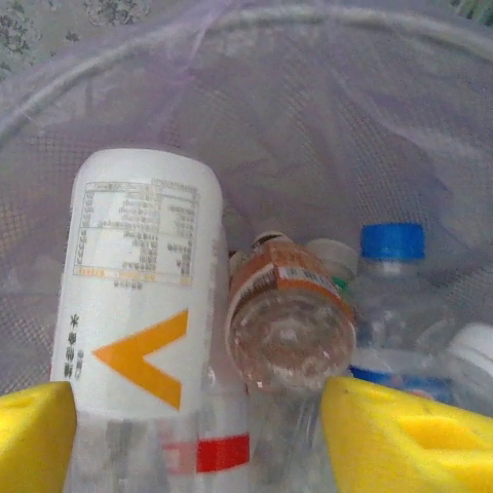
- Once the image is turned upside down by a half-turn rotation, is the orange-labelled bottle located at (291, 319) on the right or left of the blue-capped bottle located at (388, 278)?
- Right.
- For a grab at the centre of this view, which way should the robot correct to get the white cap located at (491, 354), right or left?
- Right.
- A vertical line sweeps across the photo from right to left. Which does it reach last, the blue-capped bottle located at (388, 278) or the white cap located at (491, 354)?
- The blue-capped bottle.
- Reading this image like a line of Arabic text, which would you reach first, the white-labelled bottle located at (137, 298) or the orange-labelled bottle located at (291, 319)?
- The orange-labelled bottle.
